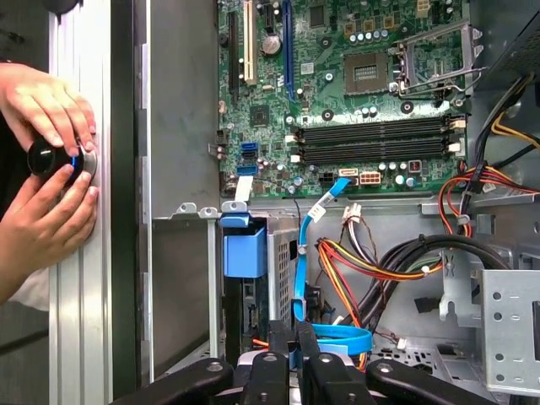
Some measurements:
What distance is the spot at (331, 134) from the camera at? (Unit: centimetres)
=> about 32.7 centimetres
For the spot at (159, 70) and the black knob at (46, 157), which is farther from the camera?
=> the black knob at (46, 157)
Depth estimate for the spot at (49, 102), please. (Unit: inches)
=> about 15.4 inches
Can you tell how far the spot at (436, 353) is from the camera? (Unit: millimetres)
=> about 292 millimetres
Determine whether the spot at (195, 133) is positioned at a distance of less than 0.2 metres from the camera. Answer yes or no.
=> no
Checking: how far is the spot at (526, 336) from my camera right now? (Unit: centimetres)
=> about 15.9 centimetres
